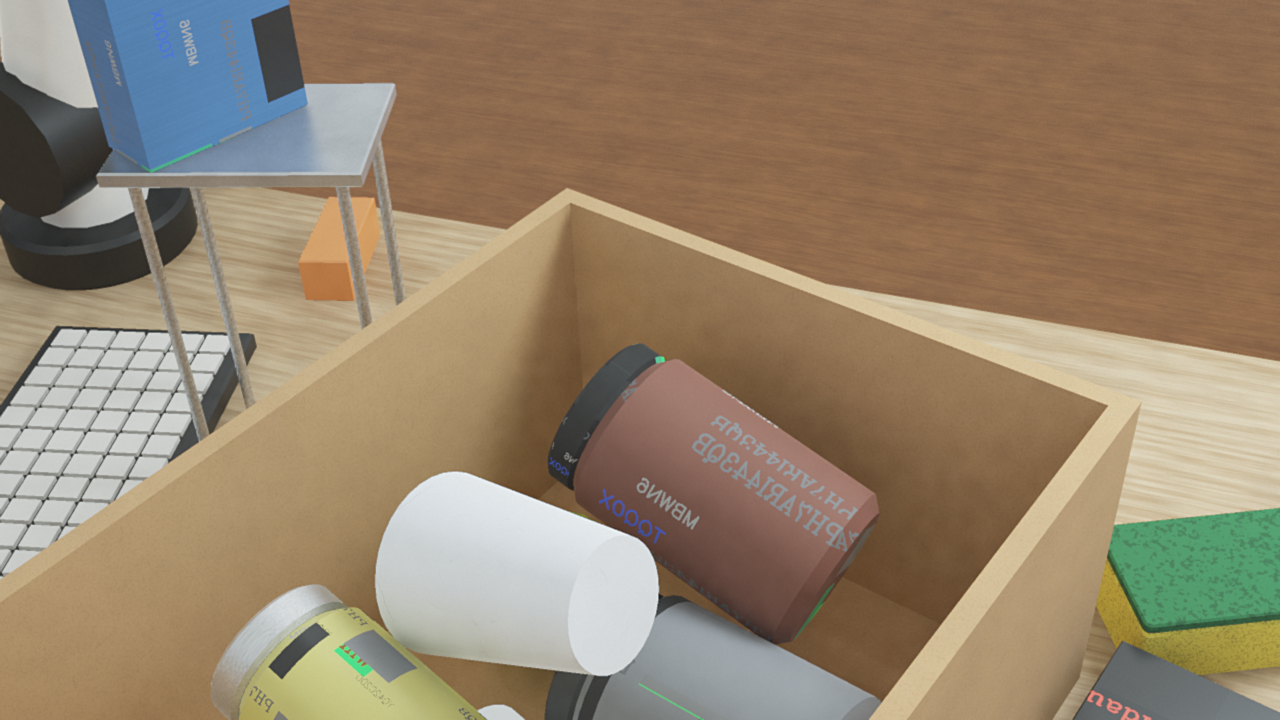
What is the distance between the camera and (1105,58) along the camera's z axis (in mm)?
2746

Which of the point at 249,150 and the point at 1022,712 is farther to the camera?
the point at 249,150

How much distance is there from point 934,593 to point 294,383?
0.322m

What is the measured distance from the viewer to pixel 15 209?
3.202 feet

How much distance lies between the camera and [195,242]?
1.035 metres

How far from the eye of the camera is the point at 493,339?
28.56 inches

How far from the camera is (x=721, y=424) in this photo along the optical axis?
636mm

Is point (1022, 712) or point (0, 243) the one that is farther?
point (0, 243)

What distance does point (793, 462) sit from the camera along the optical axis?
0.631 m

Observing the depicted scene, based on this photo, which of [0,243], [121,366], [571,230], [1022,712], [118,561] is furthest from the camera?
[0,243]

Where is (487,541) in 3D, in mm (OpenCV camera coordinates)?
(-55, 65, 532)

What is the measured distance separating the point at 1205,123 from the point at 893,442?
209.0cm

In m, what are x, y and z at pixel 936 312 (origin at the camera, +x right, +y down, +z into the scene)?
(0.188, -0.030, 0.942)

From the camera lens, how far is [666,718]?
0.592m

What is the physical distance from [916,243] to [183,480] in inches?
71.28

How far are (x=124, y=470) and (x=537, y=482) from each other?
0.230 meters

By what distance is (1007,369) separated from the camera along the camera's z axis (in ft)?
2.045

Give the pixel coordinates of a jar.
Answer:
(712,490)
